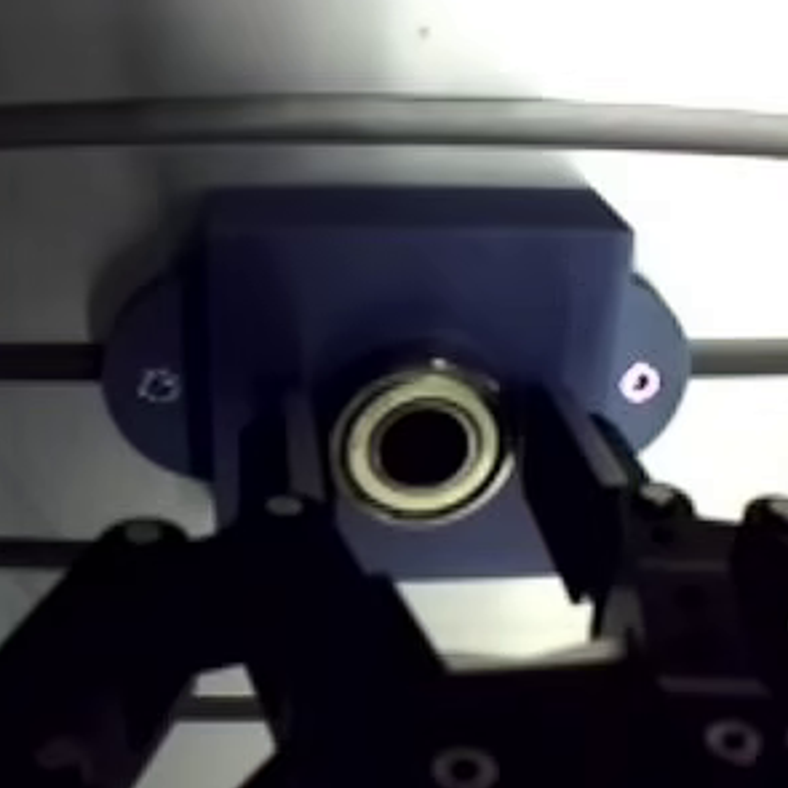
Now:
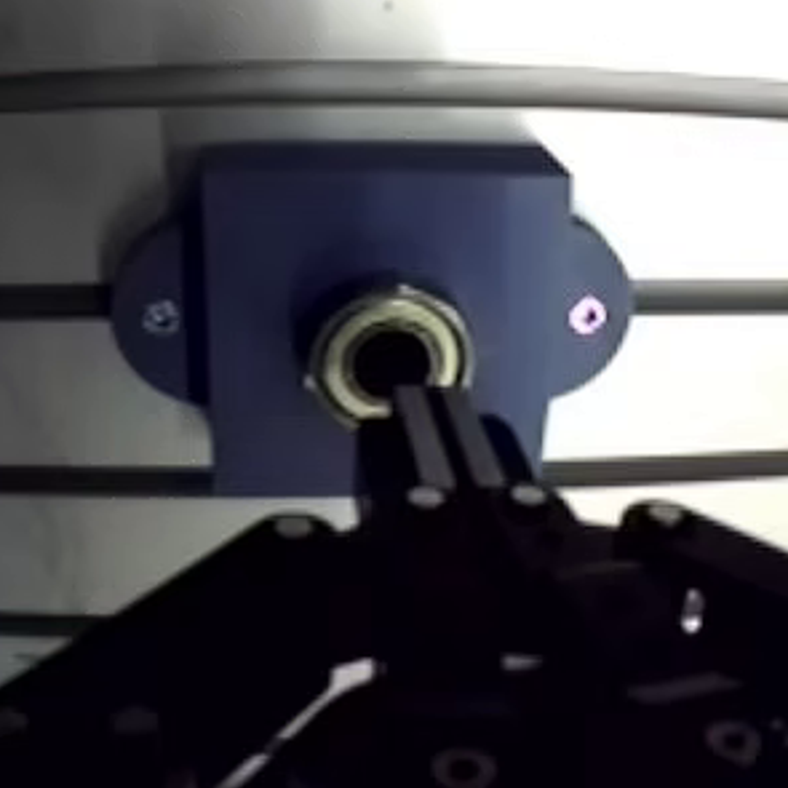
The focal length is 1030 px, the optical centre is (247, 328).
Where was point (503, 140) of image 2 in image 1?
[550, 185]
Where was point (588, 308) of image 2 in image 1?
[641, 374]
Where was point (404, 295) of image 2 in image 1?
[441, 370]
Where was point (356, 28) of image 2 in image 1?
[385, 56]
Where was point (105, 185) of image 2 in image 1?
[95, 233]
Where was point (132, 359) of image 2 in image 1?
[126, 429]
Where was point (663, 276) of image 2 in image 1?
[720, 335]
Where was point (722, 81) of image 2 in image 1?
out of view
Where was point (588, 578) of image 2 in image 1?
on the gripper
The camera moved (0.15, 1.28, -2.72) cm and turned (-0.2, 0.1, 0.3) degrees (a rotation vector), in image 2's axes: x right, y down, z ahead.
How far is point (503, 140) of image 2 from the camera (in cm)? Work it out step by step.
Match in image 1: (550, 185)
Lens distortion: too large to triangulate
Estimated depth ~ 21.8 cm
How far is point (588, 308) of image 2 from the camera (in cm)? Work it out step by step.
Match in image 1: (641, 374)
Lens distortion: too large to triangulate
Estimated depth ~ 22.6 cm
